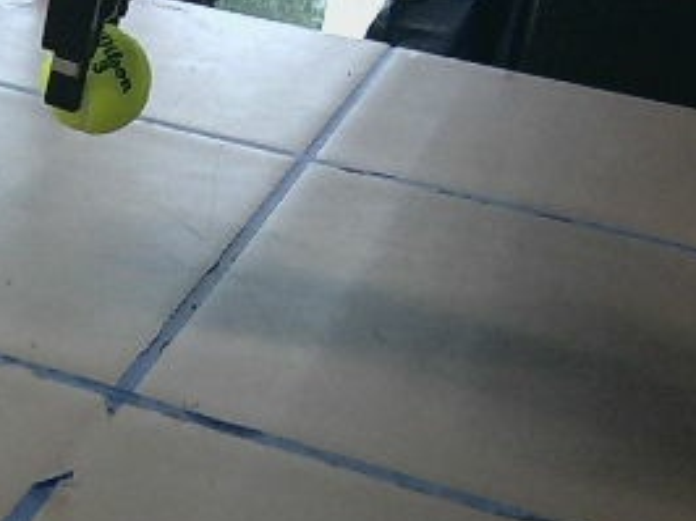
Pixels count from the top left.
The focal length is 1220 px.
- Distance of pixel (647,320) from the lens?
- 799 mm.
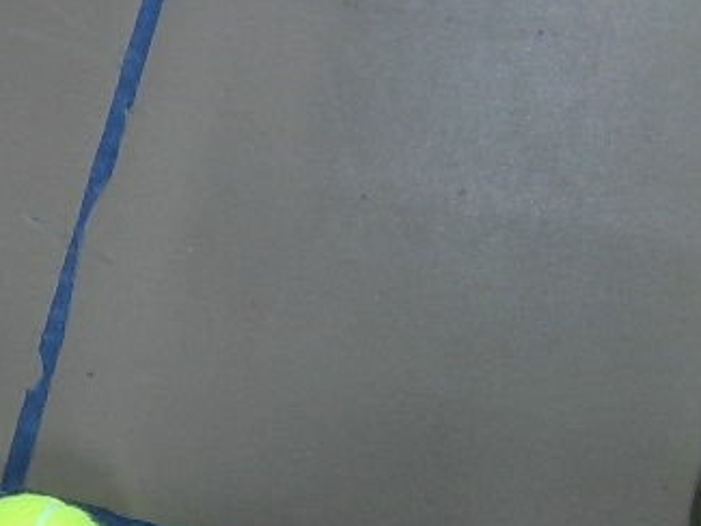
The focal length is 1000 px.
- Distance of pixel (445,26) from the lens?
- 446 mm.
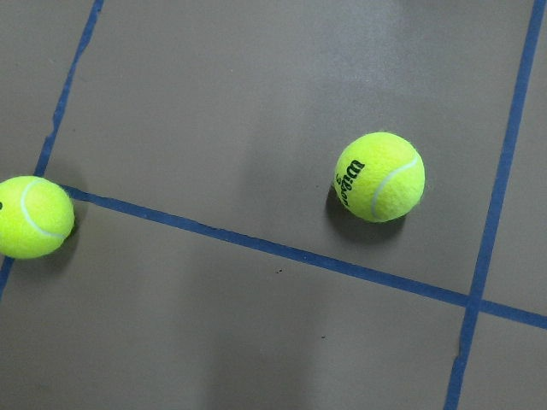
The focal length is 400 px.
- Distance of pixel (162,26) from the lens?
- 377 mm.
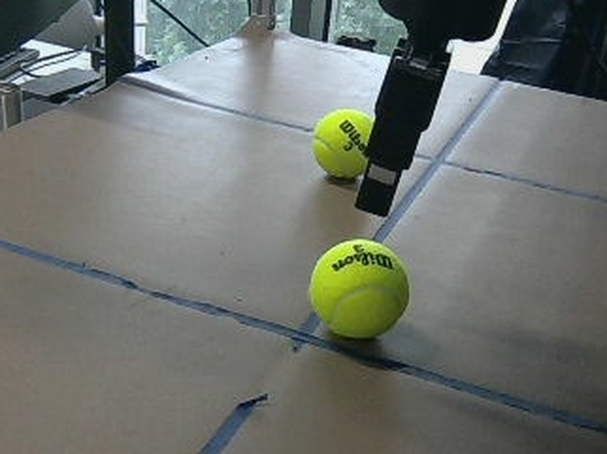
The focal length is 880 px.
- Distance of pixel (240,437) from the lens?
- 499 mm.
